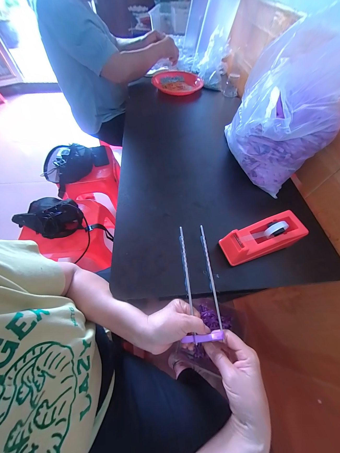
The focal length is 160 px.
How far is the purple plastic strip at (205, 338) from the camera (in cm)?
27.3
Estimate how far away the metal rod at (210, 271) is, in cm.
33.6
